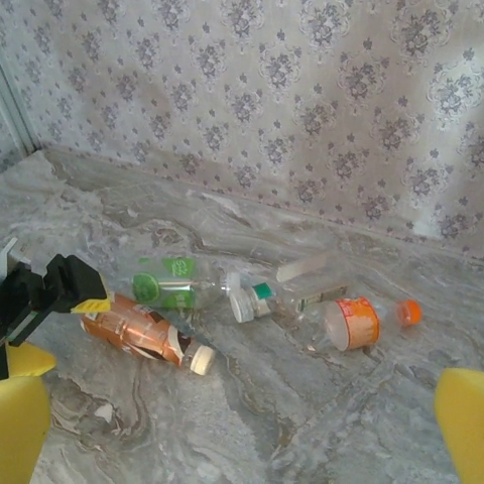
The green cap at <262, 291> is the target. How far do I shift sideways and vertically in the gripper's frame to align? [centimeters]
3.2 to the right, 19.4 down
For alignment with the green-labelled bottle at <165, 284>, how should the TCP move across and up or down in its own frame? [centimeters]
9.1 to the left, 19.2 down
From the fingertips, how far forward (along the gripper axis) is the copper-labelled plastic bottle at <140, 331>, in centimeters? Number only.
29.8
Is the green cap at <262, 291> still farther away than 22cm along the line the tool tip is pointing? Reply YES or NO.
YES
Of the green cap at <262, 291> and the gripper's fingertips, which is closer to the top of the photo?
the green cap at <262, 291>
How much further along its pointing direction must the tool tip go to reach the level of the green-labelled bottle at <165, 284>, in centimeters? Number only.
36.4
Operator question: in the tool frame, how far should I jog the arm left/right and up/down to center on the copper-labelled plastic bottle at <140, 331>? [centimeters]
11.1 to the left, 21.4 down
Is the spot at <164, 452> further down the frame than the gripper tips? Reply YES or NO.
YES
